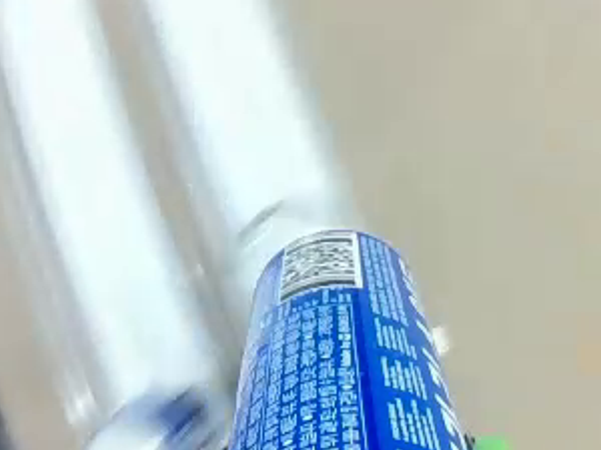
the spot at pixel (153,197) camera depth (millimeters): 491
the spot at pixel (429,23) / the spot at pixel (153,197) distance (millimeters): 228
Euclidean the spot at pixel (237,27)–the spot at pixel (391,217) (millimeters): 172
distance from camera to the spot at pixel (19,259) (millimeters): 493
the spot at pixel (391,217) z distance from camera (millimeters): 484
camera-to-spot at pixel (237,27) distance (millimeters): 500
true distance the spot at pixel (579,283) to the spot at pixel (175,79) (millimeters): 315
